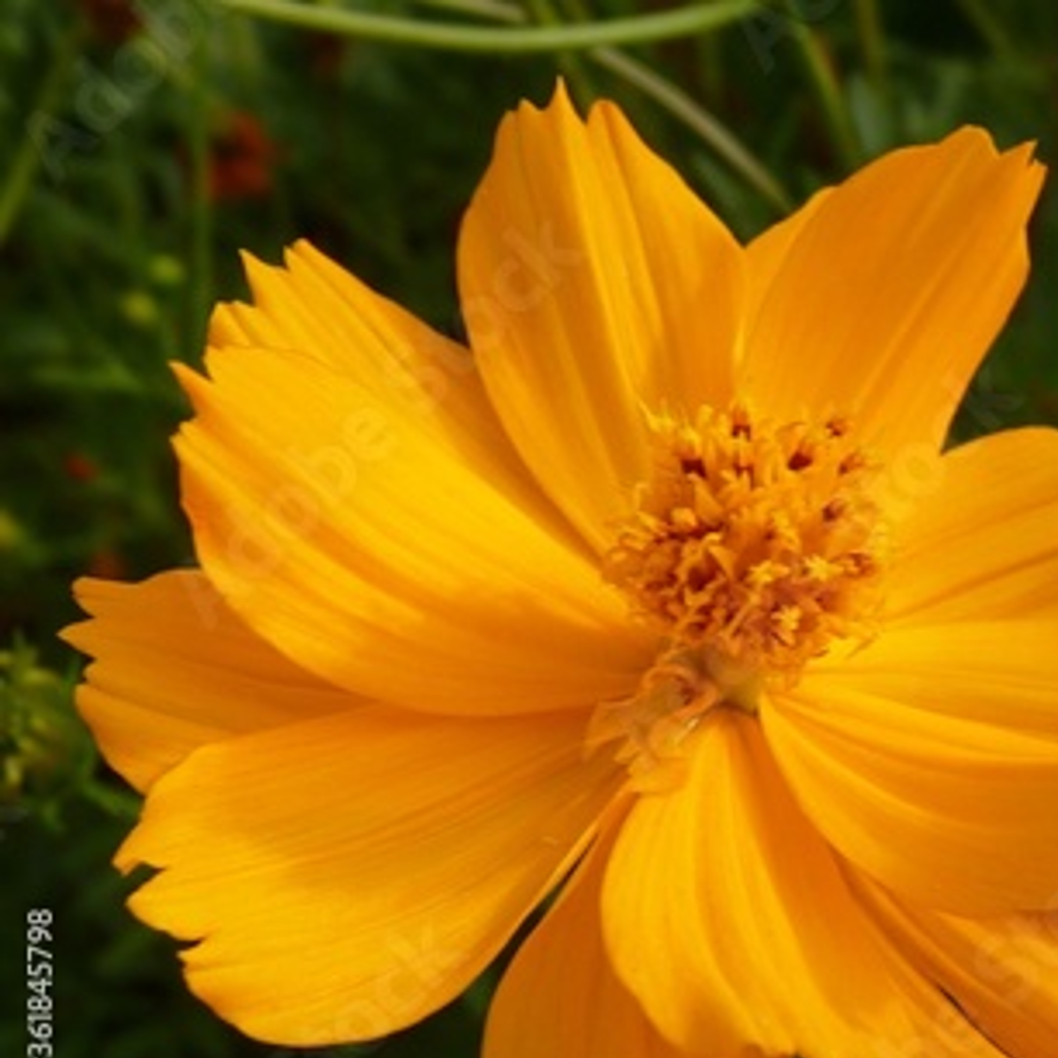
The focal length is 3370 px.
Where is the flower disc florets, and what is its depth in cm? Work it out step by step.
Pixel: (752, 544)
Opposite edges: (741, 700), (762, 420)
Apparent size = √((762 − 741)² + (700 − 420)²) = 281 px
Real size ≈ 1.3 cm
Distance = focal length × real size / apparent size = 3370 × 1.3 / 281 = 15.6 cm
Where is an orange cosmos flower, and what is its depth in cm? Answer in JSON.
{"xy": [682, 686], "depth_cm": 16.0}
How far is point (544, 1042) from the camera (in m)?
0.146
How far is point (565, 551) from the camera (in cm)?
16.1
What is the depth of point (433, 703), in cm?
15.2
